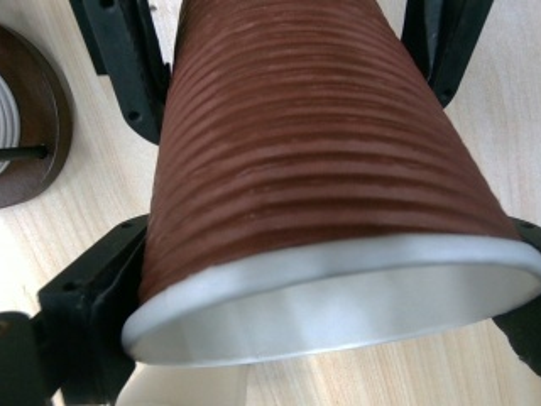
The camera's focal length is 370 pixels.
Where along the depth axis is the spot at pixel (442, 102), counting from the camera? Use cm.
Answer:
10.3 centimeters
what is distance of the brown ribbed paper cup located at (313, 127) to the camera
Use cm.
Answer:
5.4 centimeters
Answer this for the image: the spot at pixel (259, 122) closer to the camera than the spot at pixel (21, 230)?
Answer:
yes
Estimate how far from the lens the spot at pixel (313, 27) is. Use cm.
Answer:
7.0 centimeters
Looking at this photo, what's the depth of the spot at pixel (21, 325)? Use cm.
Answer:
5.7 centimeters
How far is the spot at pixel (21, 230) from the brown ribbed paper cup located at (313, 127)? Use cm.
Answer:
24.3 centimeters
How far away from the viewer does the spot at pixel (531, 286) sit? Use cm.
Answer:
6.3 centimeters
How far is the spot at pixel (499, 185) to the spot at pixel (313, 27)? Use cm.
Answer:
18.1 centimeters
